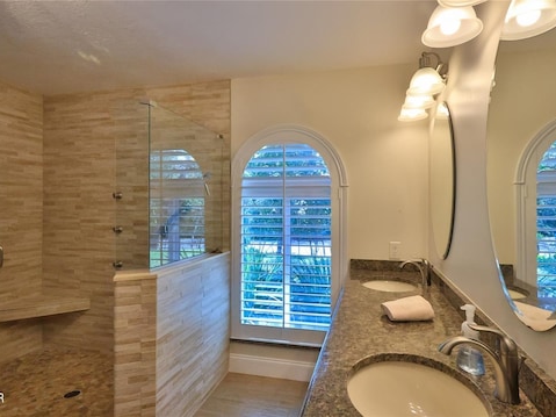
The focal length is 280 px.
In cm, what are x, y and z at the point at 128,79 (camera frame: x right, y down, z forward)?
(-137, -118, 270)

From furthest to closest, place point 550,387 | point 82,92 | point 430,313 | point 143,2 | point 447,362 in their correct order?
1. point 82,92
2. point 143,2
3. point 430,313
4. point 447,362
5. point 550,387

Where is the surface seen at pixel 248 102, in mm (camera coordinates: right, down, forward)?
(-252, -952, 2580)

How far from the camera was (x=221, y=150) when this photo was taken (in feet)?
8.59

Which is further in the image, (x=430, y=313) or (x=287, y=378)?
(x=287, y=378)

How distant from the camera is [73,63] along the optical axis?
2426 mm

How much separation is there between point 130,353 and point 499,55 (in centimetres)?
225

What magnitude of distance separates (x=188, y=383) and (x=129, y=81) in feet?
8.61

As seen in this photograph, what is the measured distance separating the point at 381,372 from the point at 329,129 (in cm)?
191

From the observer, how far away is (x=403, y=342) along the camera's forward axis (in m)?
1.05

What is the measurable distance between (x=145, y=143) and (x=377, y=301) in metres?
2.16

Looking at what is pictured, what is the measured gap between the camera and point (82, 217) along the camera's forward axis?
296 cm

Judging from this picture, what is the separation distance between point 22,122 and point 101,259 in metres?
1.54

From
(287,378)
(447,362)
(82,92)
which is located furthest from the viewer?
(82,92)

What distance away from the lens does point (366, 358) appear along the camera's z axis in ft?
3.07

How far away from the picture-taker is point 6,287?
8.98 feet

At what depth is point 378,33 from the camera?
185 cm

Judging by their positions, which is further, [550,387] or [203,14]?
[203,14]

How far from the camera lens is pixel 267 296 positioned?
96.3 inches

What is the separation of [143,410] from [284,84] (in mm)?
2553

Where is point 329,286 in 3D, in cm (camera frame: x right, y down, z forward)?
(43, 65, 234)

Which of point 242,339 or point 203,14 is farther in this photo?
point 242,339

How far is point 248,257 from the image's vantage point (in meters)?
2.52
